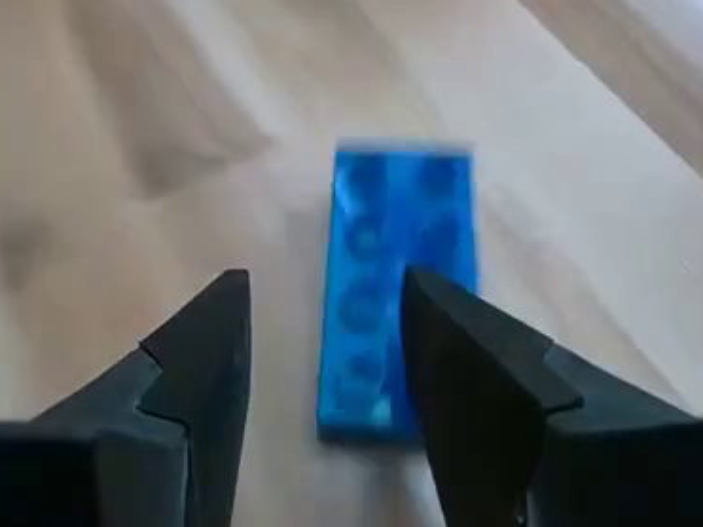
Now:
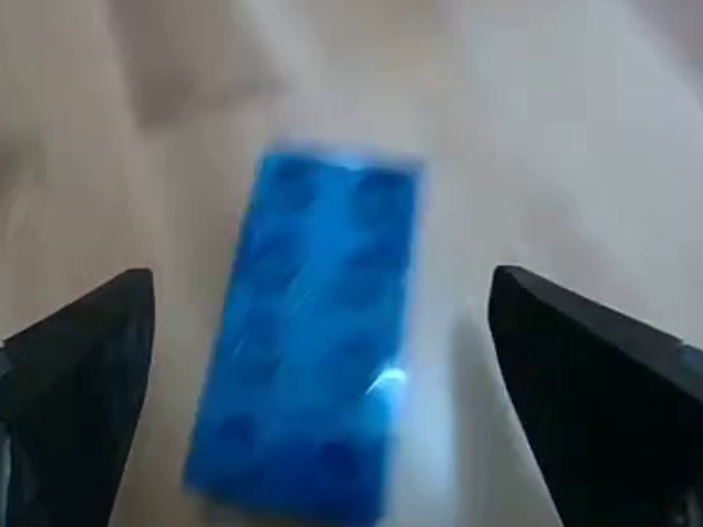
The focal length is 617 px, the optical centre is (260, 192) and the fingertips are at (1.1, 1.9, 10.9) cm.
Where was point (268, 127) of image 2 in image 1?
[260, 179]
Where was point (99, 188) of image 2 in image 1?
[111, 259]
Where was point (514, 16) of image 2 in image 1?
[454, 52]
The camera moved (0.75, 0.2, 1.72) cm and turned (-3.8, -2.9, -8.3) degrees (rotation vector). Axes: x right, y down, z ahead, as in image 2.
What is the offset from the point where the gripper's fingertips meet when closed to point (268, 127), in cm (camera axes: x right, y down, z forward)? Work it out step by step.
In image 1: (260, 179)
Lens distortion: small
Corrected for the turn = (260, 179) rotated by (3.8, 2.9, 8.3) degrees = (296, 140)
Shift in x = 296 - 268 = 28 px
Pixels from centre = 296 - 260 = 36 px
Depth = (focal length * move right - pixels from centre * move ahead) / shift = (617 * 0.75 - 36 * 1.72) / 28 = (462.75 - 61.92) / 28 = 400.83 / 28 = 14.3 cm
Right of the camera = (x - centre x) * depth / focal length = (268 - 260) * 14.3 / 617 = 0.2 cm
Down from the camera = (y - centre y) * depth / focal length = (127 - 192) * 14.3 / 617 = -1.5 cm
From the fingertips = (right, down, depth) - fingertips = (0.2, -1.5, 14.3) - (1.1, 1.9, 10.9) = (-0.9, -3.4, 3.4) cm
Would the fingertips close on that exact spot? no
